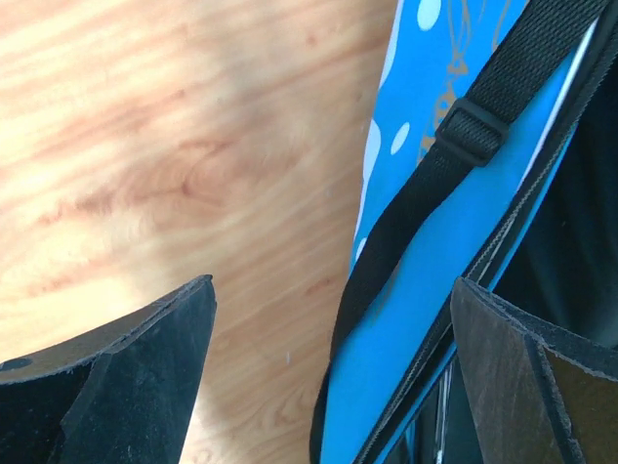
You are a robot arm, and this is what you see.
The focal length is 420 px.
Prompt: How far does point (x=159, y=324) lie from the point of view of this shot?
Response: Around 10.3 centimeters.

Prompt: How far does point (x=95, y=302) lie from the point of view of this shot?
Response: Around 28.1 centimeters.

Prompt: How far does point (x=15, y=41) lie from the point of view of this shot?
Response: Around 27.2 centimeters.

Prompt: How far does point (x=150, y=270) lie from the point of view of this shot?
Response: Around 29.0 centimeters.

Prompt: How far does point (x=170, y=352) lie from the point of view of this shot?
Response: Around 11.0 centimeters.

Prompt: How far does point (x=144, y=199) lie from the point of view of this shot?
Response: Around 28.9 centimeters.

